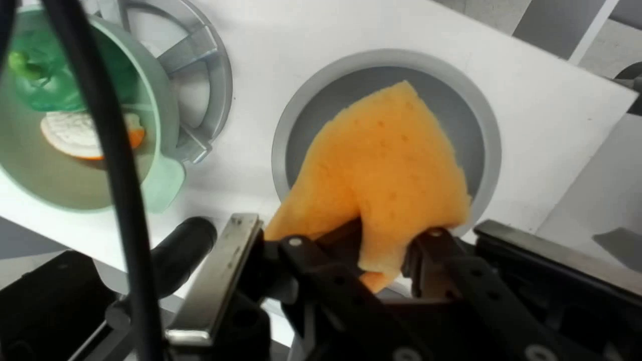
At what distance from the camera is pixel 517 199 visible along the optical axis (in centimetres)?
27.4

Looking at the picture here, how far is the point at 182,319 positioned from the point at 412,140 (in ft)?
0.295

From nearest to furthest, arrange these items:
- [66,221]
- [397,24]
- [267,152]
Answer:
[397,24] < [267,152] < [66,221]

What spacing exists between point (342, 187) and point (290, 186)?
0.522ft

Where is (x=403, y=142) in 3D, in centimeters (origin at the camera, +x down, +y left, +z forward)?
(-1.3, -2.9, 12.9)

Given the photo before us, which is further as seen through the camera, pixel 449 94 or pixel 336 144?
pixel 449 94

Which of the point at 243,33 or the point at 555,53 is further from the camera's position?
the point at 555,53

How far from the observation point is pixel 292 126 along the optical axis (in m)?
0.279

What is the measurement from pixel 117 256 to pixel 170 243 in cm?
11.9

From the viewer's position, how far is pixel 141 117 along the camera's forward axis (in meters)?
0.252

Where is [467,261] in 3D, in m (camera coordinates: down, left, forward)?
(0.023, -0.041, 0.103)

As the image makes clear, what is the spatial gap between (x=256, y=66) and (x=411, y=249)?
0.192 meters

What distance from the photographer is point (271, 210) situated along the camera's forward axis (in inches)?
12.05

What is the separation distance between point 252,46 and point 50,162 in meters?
0.158

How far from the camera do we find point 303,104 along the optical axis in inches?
10.72

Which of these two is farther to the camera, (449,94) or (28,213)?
(28,213)

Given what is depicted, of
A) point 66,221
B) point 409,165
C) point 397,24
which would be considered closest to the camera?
point 409,165

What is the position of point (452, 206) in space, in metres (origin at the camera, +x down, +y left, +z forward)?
(0.009, -0.046, 0.129)

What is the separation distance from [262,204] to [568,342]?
250mm

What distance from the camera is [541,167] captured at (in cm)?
26.4

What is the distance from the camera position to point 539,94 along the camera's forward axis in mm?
250

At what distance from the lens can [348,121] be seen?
137 millimetres

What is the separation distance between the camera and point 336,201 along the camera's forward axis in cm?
13.7
